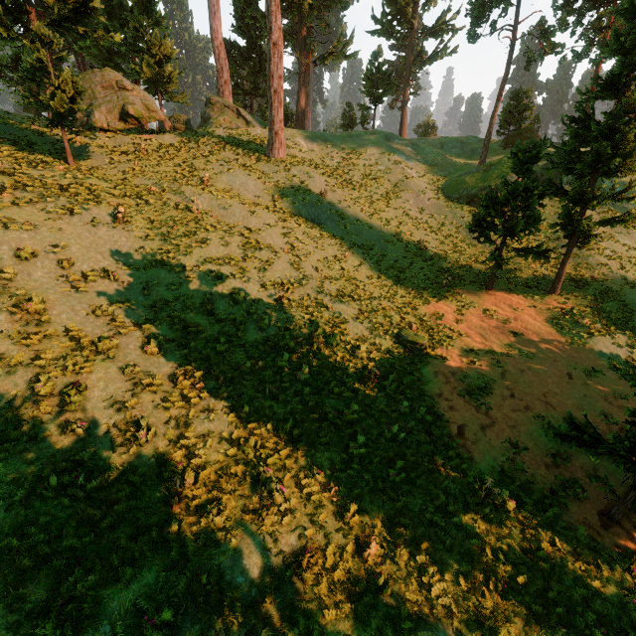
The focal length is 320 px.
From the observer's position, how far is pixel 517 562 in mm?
7625

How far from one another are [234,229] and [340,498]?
14.4m

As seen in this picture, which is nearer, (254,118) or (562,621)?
(562,621)

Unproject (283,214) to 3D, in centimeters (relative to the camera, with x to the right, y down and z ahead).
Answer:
(-229, -693, 2123)

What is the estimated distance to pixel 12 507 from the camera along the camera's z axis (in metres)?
5.80

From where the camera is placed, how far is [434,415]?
1218 cm

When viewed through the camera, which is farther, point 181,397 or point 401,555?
point 181,397

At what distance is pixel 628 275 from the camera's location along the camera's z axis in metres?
21.8

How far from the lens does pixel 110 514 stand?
20.4 feet

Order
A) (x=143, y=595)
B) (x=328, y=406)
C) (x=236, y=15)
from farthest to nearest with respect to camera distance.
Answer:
(x=236, y=15)
(x=328, y=406)
(x=143, y=595)

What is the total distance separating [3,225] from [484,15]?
36.9 metres

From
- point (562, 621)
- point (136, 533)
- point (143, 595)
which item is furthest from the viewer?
point (562, 621)

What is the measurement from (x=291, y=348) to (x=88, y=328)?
22.4 feet

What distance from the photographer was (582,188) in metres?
15.7

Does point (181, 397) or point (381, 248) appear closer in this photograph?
point (181, 397)

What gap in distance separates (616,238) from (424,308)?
1882 centimetres

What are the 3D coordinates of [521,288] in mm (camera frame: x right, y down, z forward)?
(13330, -1923, 20859)

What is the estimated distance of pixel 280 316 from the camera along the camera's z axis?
14297 mm

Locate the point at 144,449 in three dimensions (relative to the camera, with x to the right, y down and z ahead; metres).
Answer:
(-4.22, 3.20, 7.73)

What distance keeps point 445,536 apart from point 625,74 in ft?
65.0

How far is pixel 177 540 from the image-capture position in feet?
20.2

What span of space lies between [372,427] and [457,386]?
536 cm

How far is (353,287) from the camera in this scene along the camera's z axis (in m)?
18.1
